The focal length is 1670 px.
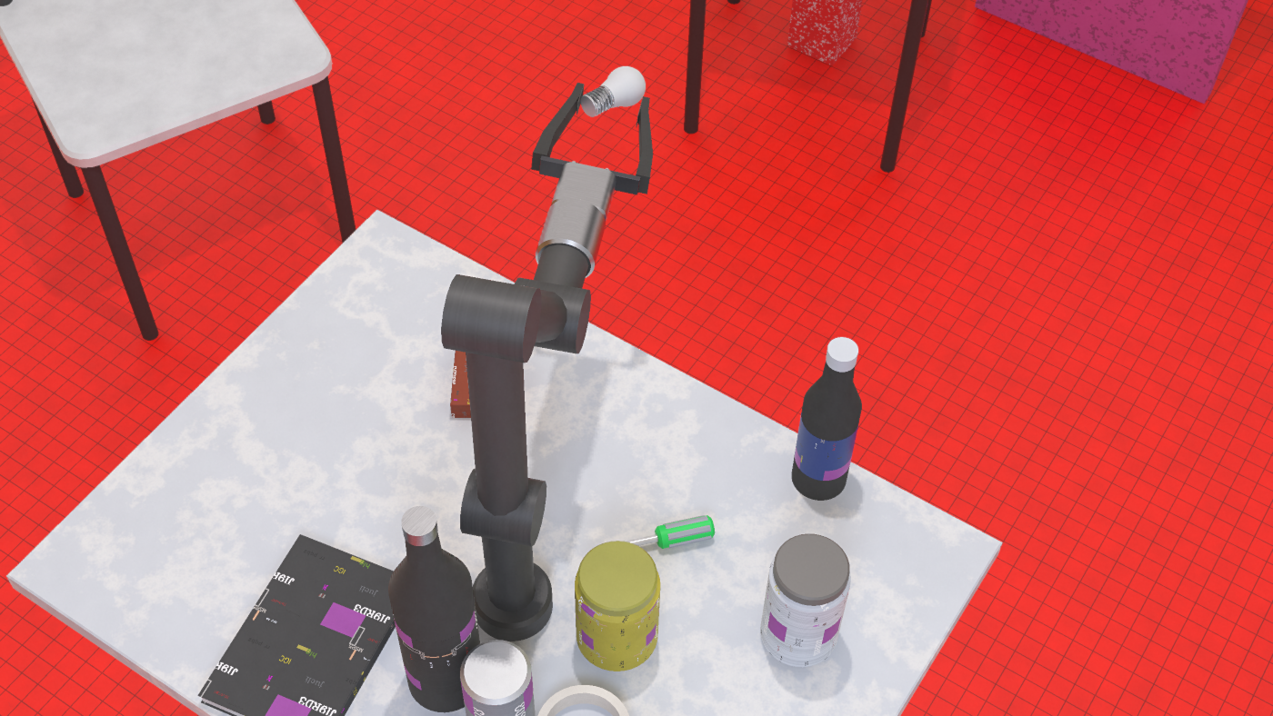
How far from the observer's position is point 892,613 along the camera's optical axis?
172.1 centimetres

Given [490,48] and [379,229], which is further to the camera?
[490,48]

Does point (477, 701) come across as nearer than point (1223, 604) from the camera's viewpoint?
Yes

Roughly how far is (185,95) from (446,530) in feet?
3.68

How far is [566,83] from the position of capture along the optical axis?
10.734 ft

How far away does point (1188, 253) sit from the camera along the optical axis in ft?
9.95

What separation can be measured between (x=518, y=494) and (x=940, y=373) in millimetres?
1488

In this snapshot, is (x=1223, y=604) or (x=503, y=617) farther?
(x=1223, y=604)

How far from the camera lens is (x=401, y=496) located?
5.897ft

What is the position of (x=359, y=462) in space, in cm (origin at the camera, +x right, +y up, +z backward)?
(-30.1, -11.3, -182.3)

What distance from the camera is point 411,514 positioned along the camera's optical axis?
143.4cm

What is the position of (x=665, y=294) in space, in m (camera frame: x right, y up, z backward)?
(0.051, 0.112, -2.958)

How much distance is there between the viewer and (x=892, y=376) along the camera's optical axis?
2.86 metres

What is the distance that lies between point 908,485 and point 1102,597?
1.142 ft

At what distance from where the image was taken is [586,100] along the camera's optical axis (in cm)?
175.1

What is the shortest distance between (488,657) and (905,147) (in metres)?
1.88

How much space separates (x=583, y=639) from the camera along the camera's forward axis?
1.65 m
